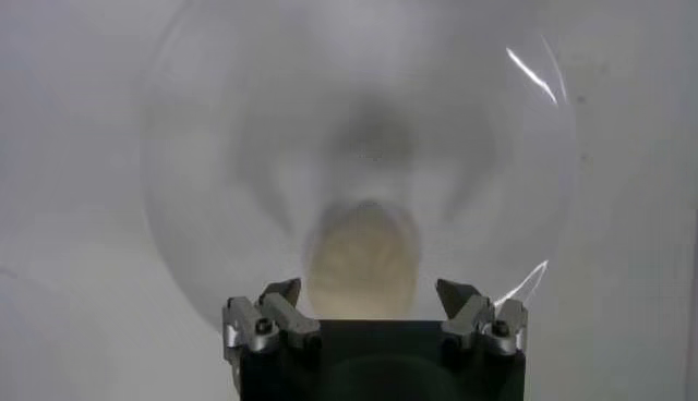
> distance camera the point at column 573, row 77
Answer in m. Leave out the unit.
0.293
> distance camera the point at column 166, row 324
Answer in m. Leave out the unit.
0.262
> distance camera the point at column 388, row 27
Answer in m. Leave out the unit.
0.263
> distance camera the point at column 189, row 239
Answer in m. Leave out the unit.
0.260
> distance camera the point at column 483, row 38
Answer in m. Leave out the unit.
0.268
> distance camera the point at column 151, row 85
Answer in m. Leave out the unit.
0.252
